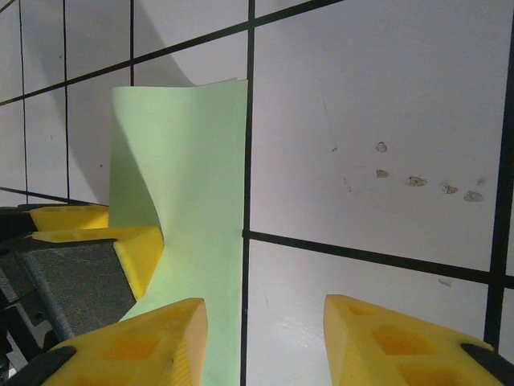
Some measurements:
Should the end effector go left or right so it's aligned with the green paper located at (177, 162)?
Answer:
Left
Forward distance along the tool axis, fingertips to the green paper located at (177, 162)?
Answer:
4.2 inches
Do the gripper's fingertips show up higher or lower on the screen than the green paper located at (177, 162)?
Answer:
Lower
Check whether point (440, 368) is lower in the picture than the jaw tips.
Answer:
Yes
